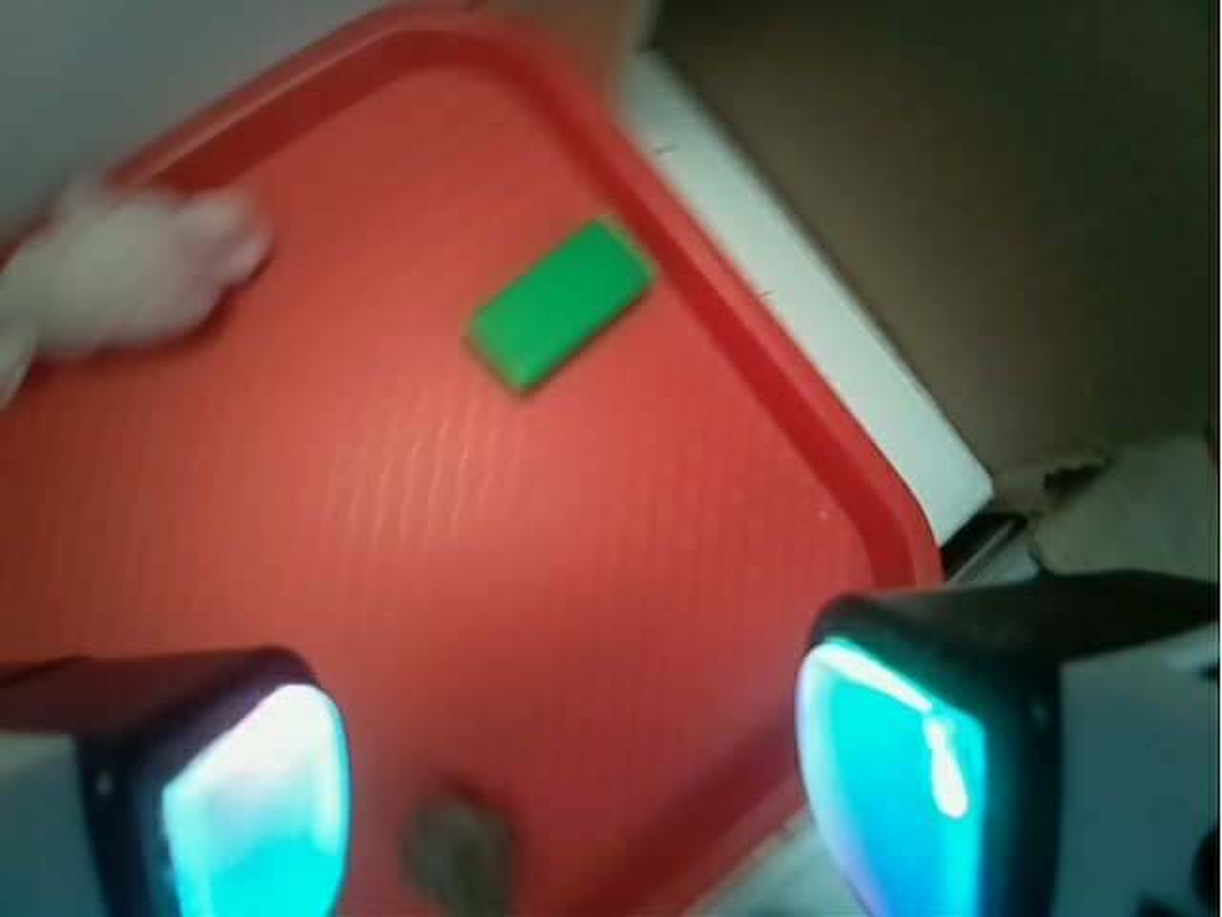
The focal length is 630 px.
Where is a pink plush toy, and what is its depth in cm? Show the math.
Pixel: (125, 268)
Edge pixels: (80, 181), (145, 345)
Span in pixels = √((145 − 80)² + (345 − 181)²) = 176 px
True span ≈ 5.3 cm
Distance from the camera = focal length × true span / span in pixels = 630 × 5.3 / 176 = 19.0 cm
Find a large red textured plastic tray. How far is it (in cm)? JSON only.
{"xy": [554, 593], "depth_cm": 21.0}
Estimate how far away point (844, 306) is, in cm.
24.0
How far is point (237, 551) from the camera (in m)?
0.198
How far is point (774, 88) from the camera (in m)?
0.211
